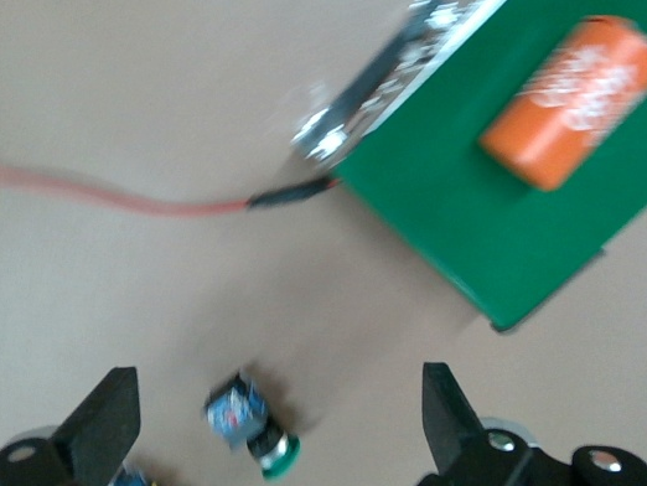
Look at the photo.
Operator: What distance is the orange cylinder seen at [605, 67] from the robot's fingertips?
Robot: It measures 217 mm.
